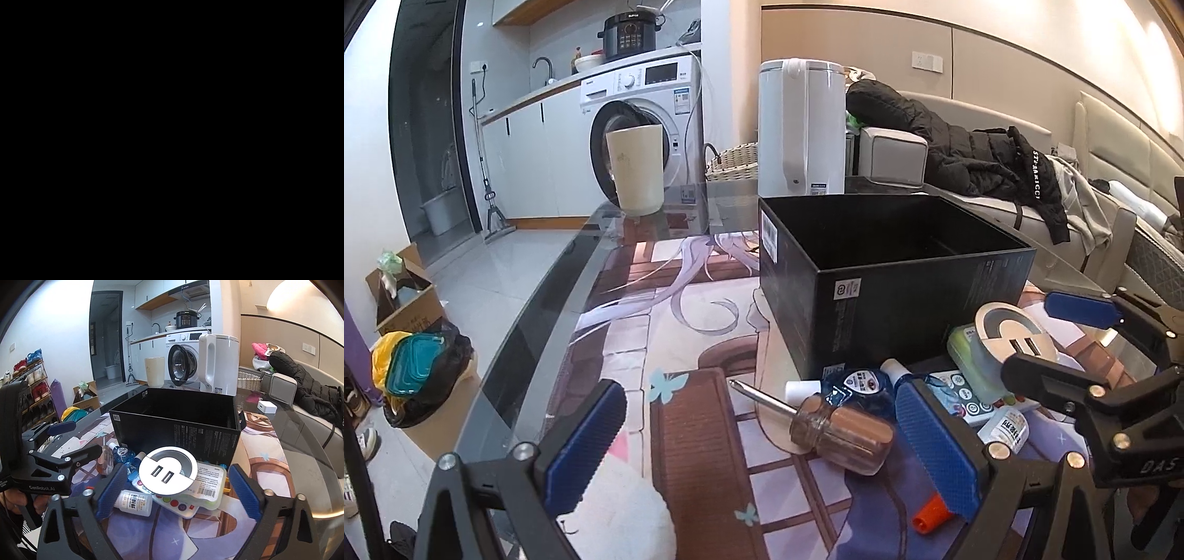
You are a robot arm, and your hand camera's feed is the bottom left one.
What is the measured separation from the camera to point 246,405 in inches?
14.99

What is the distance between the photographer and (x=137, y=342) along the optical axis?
1905 mm

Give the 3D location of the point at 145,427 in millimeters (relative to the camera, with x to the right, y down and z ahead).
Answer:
(-40, -3, 160)

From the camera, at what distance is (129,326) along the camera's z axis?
1844 millimetres

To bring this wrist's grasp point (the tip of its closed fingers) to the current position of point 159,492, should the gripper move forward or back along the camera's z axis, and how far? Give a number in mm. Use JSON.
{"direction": "back", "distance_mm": 26}

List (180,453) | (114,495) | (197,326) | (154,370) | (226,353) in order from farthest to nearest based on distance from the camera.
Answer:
(197,326) → (154,370) → (226,353) → (180,453) → (114,495)

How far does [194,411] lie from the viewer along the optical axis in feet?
0.831

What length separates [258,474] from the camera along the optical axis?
0.158m

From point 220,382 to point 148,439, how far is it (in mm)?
346

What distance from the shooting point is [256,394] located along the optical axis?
49.7cm

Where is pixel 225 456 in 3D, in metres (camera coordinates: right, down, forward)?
(0.054, 0.032, 0.145)

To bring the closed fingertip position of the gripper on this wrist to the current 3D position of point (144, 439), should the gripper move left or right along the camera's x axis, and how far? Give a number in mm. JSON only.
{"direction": "left", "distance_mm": 46}

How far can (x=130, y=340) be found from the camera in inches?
79.71

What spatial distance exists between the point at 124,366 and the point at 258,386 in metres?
2.310

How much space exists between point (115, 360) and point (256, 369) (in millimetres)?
3739

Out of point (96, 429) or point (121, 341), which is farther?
point (121, 341)

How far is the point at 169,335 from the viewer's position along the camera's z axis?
51.04 inches

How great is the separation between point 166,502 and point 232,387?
16.75 inches

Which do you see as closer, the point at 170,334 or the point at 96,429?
the point at 96,429

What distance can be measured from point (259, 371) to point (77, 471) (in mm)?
1422

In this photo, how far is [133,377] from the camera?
2.339m

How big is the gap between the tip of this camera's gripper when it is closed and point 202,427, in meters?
0.045

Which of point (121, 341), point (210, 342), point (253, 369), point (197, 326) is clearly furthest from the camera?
point (121, 341)

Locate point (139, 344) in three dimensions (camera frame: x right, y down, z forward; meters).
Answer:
(-0.669, -1.465, 1.882)

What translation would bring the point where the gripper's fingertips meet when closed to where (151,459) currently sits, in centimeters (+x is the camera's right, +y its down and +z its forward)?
(-3.0, -0.5, 0.4)

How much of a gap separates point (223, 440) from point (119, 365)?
3636 mm
